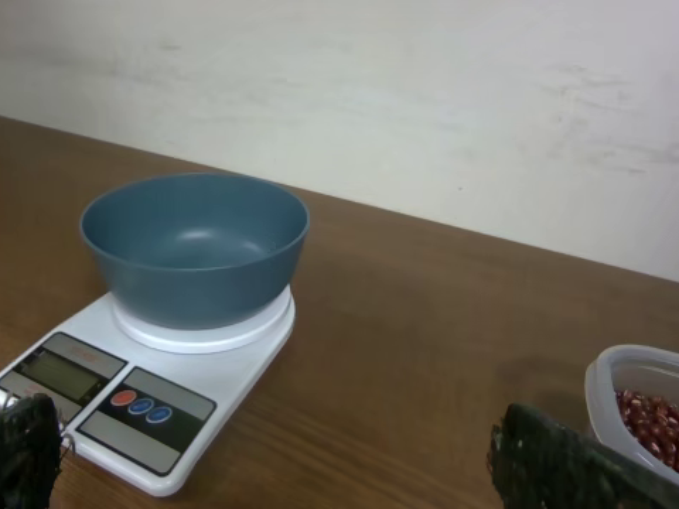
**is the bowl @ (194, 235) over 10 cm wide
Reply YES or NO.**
YES

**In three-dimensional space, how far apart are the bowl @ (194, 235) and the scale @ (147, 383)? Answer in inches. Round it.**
6 in

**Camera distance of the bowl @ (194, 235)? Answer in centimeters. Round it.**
42 cm

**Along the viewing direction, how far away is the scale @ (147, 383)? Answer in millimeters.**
304 mm

